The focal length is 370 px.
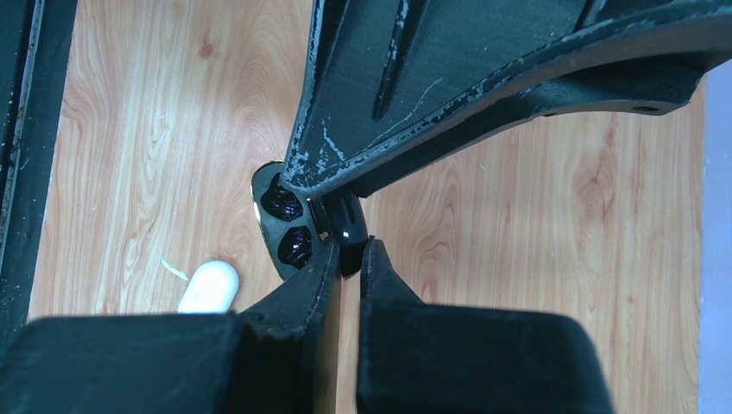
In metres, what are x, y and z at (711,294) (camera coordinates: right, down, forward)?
(0.413, 0.106, 0.434)

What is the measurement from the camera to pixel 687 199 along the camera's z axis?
446 millimetres

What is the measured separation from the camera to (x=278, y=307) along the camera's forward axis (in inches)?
3.16

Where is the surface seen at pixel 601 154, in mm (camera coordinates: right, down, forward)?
(278, -58, 428)

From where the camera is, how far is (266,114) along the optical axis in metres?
0.361

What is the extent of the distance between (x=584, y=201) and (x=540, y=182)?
60mm

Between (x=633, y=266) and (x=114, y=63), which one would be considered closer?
(x=114, y=63)

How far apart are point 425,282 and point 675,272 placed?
0.314 metres

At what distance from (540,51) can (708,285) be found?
53.7 cm

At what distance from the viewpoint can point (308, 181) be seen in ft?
0.359

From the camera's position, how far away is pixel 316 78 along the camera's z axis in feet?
0.338

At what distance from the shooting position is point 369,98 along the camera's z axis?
0.097 metres

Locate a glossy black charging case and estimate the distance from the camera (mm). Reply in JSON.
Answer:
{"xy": [286, 226], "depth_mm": 144}

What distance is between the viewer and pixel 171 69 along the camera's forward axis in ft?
1.139

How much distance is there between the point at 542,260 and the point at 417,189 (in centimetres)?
16.3

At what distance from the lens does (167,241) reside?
0.339 m

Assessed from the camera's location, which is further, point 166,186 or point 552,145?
point 552,145

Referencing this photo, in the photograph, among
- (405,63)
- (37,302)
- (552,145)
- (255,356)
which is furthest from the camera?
(552,145)
